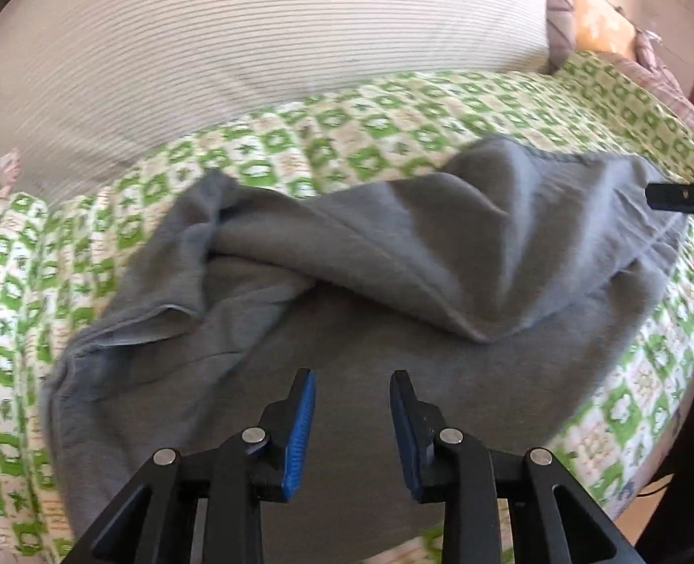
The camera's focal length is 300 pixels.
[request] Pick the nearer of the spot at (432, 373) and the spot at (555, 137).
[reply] The spot at (432, 373), by the look of it.
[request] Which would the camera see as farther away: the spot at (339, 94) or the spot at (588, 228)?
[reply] The spot at (339, 94) lies farther out.
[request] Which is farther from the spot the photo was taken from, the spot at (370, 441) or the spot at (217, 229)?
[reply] The spot at (217, 229) is deeper.
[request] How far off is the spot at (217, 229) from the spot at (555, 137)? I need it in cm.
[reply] About 40.2 centimetres, straight-line.
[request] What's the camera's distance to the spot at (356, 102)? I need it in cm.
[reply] Around 34.2 centimetres.
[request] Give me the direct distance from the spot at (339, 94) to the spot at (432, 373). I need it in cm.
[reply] Looks like 37.4 centimetres.
